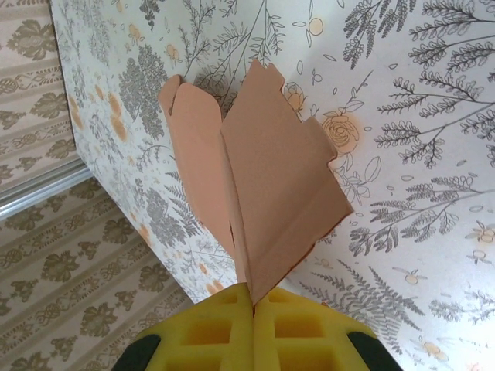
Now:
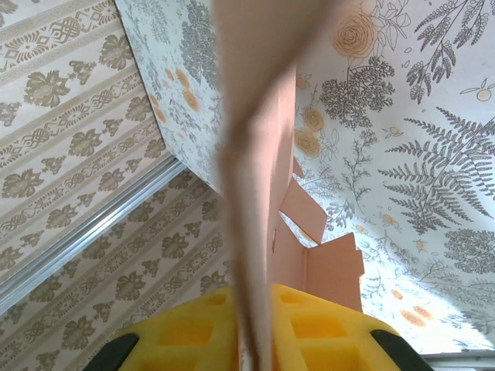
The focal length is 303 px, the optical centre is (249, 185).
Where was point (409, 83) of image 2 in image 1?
[351, 238]
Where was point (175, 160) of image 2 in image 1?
[83, 165]
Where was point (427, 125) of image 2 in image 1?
[356, 274]
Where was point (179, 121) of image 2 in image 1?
[98, 138]
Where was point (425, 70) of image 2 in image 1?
[369, 237]
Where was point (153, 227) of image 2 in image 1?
[38, 240]
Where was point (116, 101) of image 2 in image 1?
[21, 93]
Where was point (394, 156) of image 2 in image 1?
[318, 280]
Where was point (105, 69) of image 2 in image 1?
[14, 55]
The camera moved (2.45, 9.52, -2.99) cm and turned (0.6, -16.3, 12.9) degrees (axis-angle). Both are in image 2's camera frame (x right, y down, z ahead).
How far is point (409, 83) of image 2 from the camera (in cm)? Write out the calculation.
In image 1: (351, 238)
Lens distortion: small
With the camera's turn undone = (351, 238) rotated by (-0.6, 16.3, -12.9) degrees = (472, 211)
Shift in y = 211 - 83 = 128 px
Pixels from centre = 211 - 185 = 26 px
Depth = (focal length * move down - pixels from centre * move ahead) / shift = (303 * 9.52 - 26 * (-2.99)) / 128 = (2884.56 - (-77.74)) / 128 = 2962.3 / 128 = 23.1 cm
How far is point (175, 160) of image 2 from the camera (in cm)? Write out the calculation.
In image 1: (83, 165)
Lens distortion: small
With the camera's turn undone = (83, 165) rotated by (-0.6, 16.3, -12.9) degrees = (182, 195)
Shift in y = 195 - 160 = 35 px
Pixels from centre = 195 - 185 = 10 px
Depth = (focal length * move down - pixels from centre * move ahead) / shift = (303 * 9.52 - 10 * (-2.99)) / 35 = (2884.56 - (-29.9)) / 35 = 2914.46 / 35 = 83.3 cm
